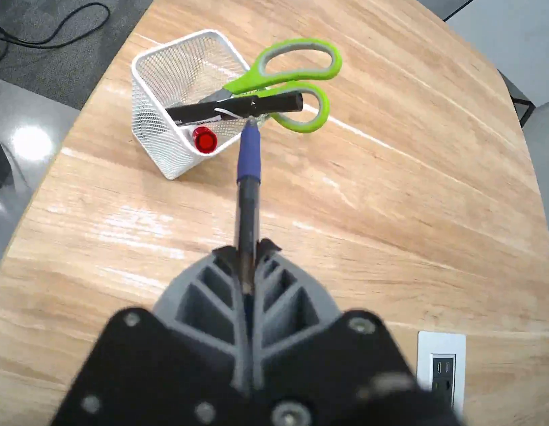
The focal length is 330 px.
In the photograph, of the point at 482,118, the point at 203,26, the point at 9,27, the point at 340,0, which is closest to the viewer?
the point at 203,26

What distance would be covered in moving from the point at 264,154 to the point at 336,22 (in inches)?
13.03

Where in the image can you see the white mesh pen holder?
(150, 98)

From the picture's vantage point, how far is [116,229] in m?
0.292

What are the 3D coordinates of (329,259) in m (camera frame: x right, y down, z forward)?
(0.069, 0.057, 0.413)

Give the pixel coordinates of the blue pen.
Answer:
[249, 155]

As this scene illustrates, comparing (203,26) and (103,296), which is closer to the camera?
(103,296)

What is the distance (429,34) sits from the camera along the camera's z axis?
2.404 feet

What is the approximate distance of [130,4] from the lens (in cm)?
115.4

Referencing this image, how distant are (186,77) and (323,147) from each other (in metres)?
0.219

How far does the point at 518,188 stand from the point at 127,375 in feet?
3.104

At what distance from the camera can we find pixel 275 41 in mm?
454

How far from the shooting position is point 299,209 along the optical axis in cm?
40.6

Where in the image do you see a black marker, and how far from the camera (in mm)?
(233, 108), 252 mm

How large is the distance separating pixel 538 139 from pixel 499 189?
2.467m

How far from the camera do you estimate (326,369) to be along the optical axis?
0.068m

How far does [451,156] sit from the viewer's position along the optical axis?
624mm

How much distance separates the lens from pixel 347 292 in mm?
415

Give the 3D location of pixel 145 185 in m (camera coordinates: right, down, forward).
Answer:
(-0.127, -0.025, 0.315)

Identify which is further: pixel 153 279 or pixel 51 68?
pixel 51 68

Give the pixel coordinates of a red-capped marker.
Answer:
(205,141)
